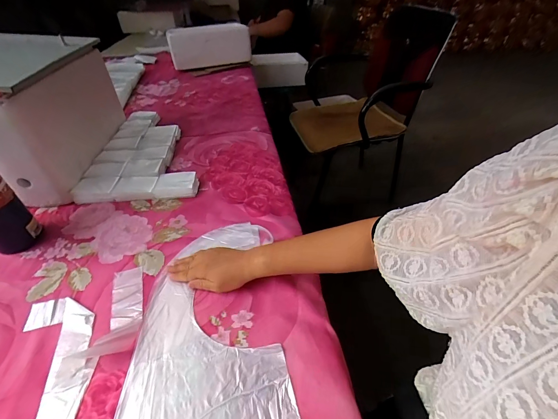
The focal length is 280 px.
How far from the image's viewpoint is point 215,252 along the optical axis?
45.5 cm

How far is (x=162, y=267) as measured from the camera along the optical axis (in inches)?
19.14

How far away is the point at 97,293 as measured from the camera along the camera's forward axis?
1.489ft

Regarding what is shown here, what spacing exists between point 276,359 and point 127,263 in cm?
31.1

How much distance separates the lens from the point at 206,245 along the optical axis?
1.707 ft

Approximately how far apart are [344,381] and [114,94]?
91.5 cm

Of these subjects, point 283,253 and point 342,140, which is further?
point 342,140

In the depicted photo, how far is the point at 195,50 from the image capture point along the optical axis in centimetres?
119.4

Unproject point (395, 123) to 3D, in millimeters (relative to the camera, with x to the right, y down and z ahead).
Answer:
(483, -356, 1173)

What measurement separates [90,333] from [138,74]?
1148 millimetres

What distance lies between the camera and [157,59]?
143.7cm

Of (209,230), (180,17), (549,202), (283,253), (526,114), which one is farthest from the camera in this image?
(180,17)

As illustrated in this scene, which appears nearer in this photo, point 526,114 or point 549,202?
point 549,202

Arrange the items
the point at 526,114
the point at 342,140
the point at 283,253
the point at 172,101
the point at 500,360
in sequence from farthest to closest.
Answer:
the point at 526,114 → the point at 342,140 → the point at 172,101 → the point at 283,253 → the point at 500,360

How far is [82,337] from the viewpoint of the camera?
39.9 cm

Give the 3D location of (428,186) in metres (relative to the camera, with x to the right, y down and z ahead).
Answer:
(1.094, -0.165, 2.056)

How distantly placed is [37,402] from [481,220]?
0.510 m

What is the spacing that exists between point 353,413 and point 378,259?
7.23 inches

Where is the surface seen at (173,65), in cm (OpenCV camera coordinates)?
(-48.7, -66.4, 130.0)

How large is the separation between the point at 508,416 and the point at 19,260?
0.692 m

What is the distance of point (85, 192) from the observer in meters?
0.599

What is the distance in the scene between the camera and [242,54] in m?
1.280

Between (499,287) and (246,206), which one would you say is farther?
(246,206)
